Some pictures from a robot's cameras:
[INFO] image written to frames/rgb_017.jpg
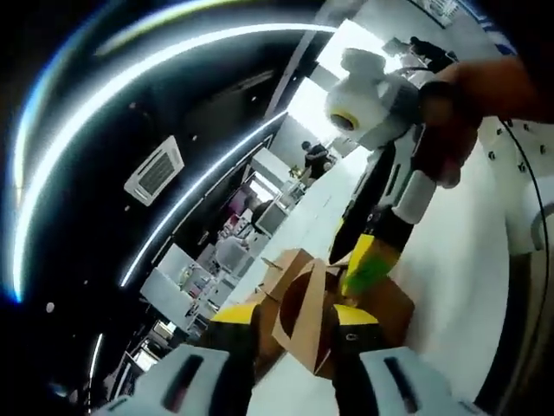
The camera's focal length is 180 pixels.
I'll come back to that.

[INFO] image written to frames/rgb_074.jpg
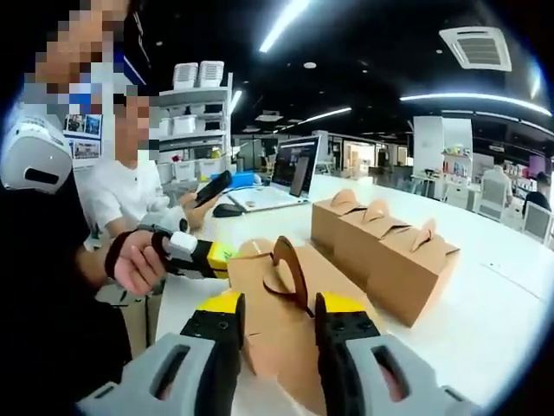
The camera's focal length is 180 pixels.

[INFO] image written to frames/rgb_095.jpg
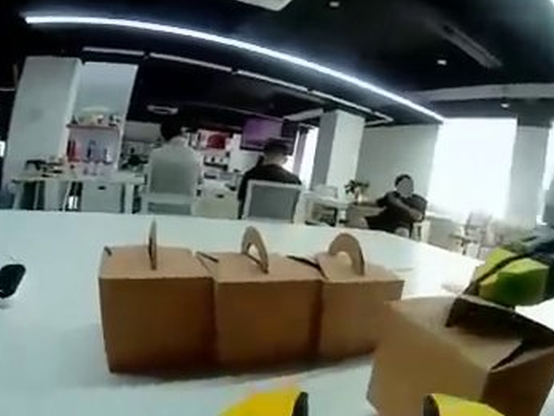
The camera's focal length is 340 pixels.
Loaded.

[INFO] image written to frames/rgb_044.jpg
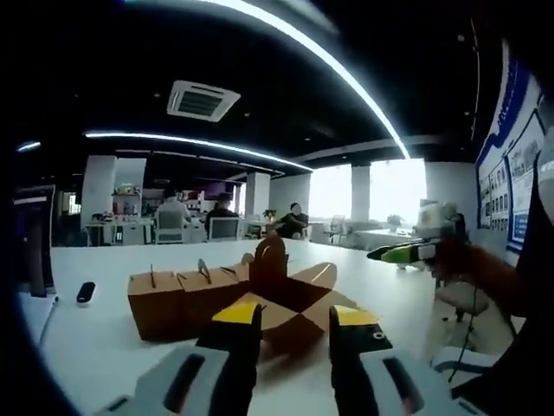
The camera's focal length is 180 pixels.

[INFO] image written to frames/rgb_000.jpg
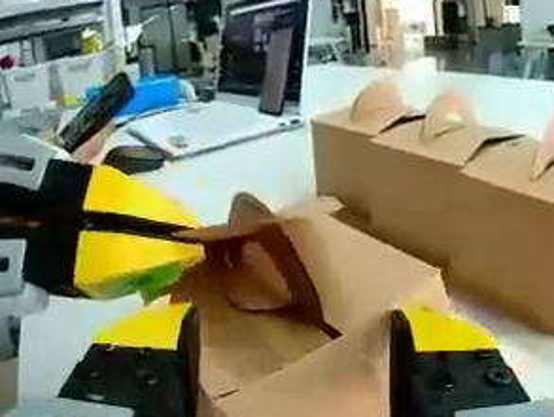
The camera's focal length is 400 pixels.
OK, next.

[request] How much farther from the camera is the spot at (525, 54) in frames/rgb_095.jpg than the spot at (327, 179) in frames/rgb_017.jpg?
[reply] 1441 millimeters
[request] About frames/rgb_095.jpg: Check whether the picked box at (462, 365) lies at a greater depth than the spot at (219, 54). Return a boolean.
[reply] false
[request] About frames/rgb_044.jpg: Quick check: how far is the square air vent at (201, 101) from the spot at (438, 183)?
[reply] 4634 millimeters
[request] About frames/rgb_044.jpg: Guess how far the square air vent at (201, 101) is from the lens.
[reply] 1797 millimeters
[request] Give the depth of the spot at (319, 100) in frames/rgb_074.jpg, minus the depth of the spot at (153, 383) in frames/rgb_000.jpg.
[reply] 3904 millimeters
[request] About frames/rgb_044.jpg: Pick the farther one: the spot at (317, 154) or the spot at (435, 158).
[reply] the spot at (317, 154)
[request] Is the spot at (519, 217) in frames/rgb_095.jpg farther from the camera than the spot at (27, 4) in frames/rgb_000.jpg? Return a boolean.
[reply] true
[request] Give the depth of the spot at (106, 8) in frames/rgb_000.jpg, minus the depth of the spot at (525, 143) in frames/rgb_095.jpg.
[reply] -1800 millimeters
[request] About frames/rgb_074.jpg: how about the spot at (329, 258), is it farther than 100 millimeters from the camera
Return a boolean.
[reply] true
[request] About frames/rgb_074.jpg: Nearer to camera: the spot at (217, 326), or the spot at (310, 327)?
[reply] the spot at (217, 326)
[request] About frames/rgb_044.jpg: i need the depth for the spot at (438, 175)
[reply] 2959 millimeters
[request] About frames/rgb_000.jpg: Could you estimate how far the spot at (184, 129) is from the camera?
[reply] 716 millimeters
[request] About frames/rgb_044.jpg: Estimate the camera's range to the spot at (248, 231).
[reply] 4489 millimeters
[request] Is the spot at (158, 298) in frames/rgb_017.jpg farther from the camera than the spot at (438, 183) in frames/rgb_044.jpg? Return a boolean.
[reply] true
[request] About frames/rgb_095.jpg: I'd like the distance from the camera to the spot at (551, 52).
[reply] 2184 millimeters
